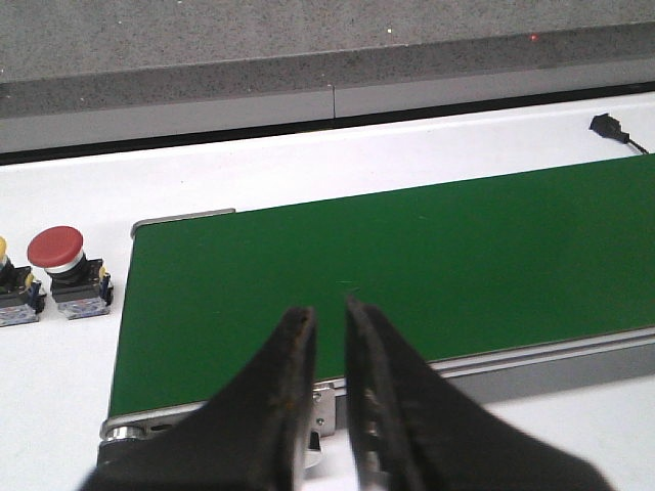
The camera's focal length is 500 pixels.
Prompt: How far is the white table at (61, 380) to the yellow button at (8, 287)? (Unit: cm) Leave out the unit.
Response: 8.1

Prompt: how far is point (617, 364) from point (479, 312) in real life
(Unit: cm) Leave out the unit.
Response: 10.0

Prompt: What's the distance to the yellow button at (8, 287) from the camera position? (Unit: cm) Leave out the unit.
Response: 38.2

Prompt: Quick one: depth of the white table at (61, 380)? (Unit: cm) Leave out the unit.
Response: 37.3

Prompt: Say whether point (479, 312) sits closer to the lens than point (229, 206) does.
Response: yes

Prompt: Taking 50 cm as the threshold, is point (137, 316) beyond it from the camera?
Response: no

Prompt: i need the depth for point (617, 364)
(Unit: cm) Leave out the unit.
Response: 33.0

